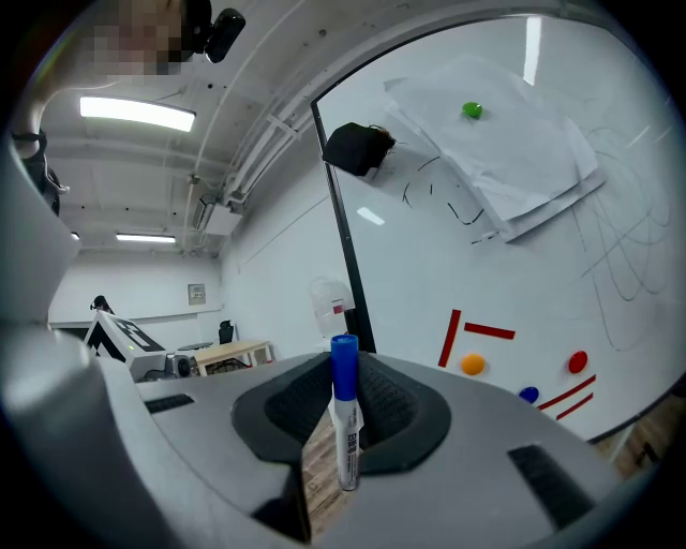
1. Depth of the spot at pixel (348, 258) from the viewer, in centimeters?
It's about 26.8 cm away.
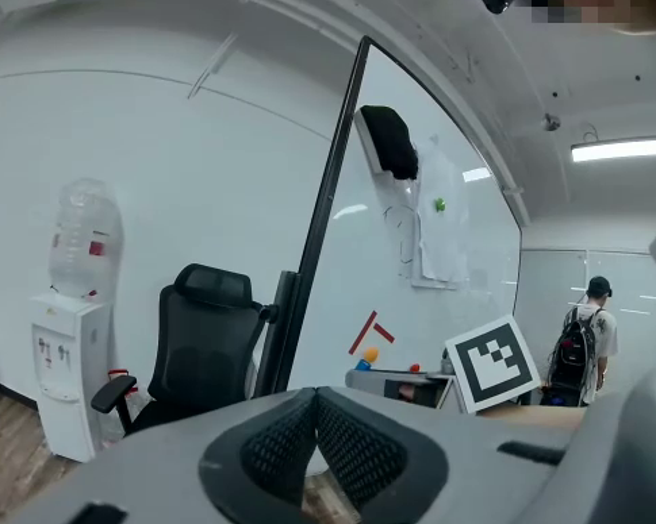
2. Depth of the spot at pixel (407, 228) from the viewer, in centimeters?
It's about 37.2 cm away.
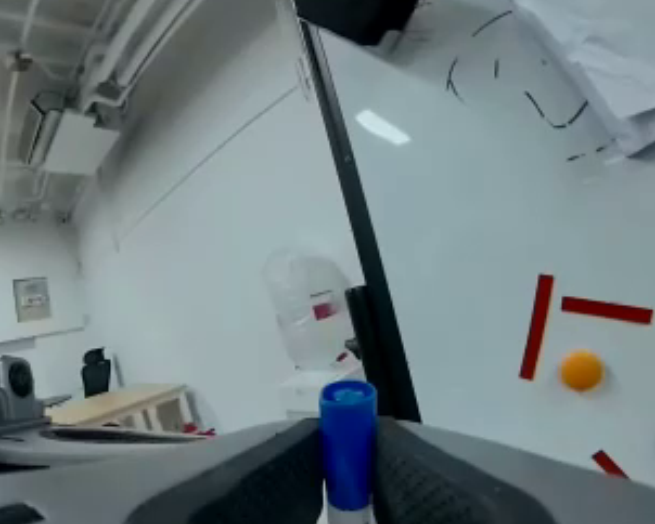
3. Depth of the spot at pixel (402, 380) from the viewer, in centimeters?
It's about 27.3 cm away.
